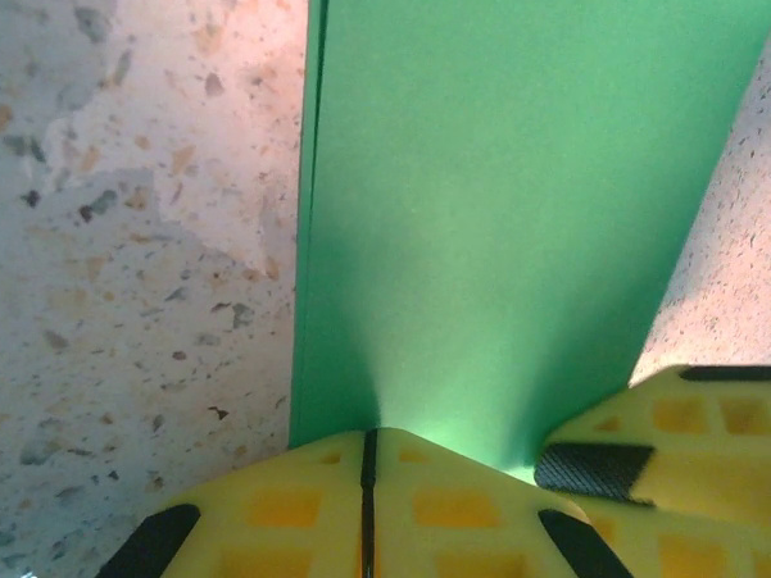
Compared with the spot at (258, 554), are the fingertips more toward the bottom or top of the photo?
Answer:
Top.
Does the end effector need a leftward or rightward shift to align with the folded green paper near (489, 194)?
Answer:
Right.
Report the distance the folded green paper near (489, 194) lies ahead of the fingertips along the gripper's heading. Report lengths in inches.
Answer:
Roughly 0.4 inches.
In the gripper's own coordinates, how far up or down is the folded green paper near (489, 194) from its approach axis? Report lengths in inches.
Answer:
Up: 1.8 inches.
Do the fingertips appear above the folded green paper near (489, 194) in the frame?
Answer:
No.
